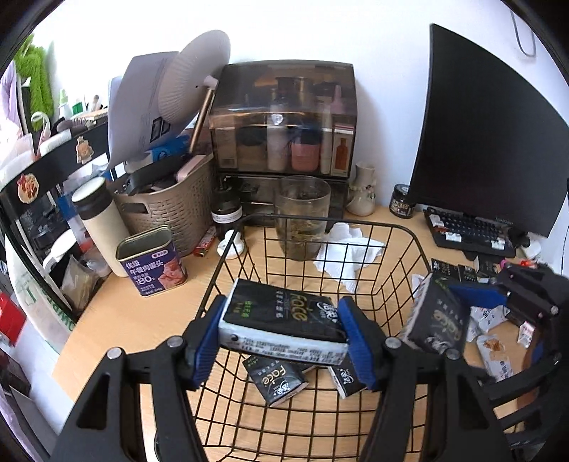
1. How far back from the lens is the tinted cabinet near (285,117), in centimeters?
Roughly 30 centimeters from the viewpoint.
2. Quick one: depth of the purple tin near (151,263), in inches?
That's 11 inches.
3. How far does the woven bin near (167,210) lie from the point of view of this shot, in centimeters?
30 centimeters.
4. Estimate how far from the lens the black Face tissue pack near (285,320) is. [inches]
4 inches, roughly.
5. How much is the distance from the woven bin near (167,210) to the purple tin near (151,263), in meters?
~0.08 meters
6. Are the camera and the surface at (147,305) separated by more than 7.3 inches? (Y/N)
Y
